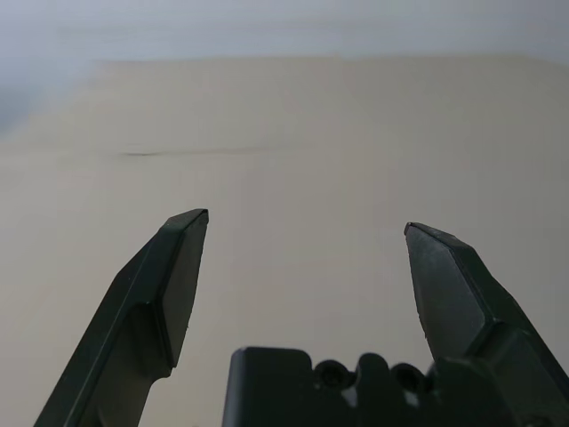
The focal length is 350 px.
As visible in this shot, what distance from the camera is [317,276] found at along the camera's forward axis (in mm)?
250

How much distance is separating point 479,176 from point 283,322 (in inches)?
10.36

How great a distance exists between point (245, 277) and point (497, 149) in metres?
0.330

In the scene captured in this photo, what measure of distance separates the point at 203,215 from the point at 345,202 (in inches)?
8.88

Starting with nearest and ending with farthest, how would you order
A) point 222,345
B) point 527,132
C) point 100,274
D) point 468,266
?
1. point 468,266
2. point 222,345
3. point 100,274
4. point 527,132

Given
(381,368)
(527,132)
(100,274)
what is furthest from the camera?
(527,132)

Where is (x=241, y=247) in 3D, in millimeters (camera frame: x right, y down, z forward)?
(-34, 26, 281)

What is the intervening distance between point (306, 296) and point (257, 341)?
46 mm

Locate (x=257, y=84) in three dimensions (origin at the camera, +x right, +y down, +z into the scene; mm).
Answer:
(-42, -205, 551)

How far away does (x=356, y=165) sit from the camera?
1.256ft

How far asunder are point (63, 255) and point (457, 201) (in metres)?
0.340

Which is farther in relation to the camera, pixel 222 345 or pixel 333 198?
pixel 333 198

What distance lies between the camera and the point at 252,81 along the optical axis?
1.826 feet

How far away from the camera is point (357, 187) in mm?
348

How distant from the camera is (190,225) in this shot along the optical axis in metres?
0.107

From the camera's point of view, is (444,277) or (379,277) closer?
(444,277)

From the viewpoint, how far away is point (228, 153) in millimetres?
415

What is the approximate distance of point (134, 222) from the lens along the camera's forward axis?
0.315 metres

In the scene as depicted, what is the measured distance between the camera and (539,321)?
0.682 ft

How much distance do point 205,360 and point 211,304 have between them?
4.2 cm

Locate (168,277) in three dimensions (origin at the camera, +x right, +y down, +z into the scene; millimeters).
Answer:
(-28, 16, 87)

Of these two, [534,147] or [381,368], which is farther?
[534,147]

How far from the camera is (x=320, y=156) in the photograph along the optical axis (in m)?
0.400
